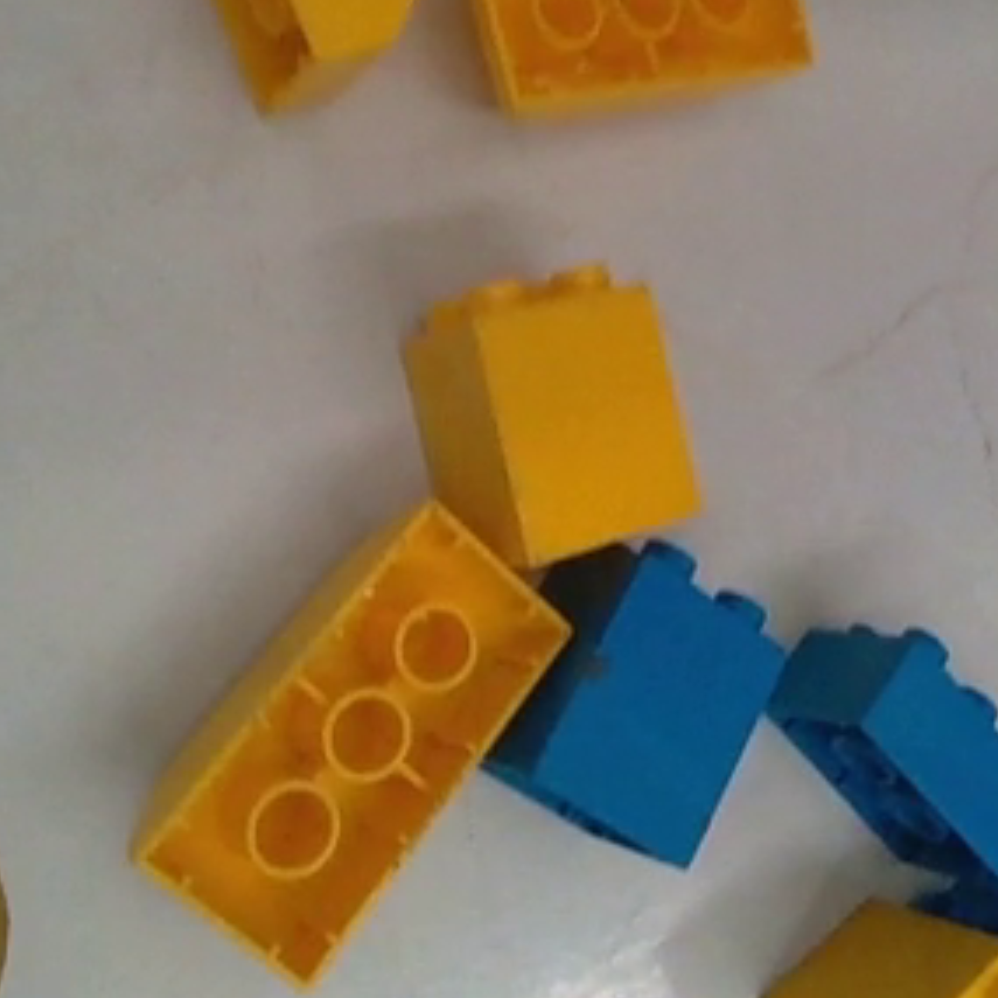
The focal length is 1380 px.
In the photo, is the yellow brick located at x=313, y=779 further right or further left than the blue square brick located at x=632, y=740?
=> Left
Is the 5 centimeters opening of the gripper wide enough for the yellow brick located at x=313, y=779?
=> Yes
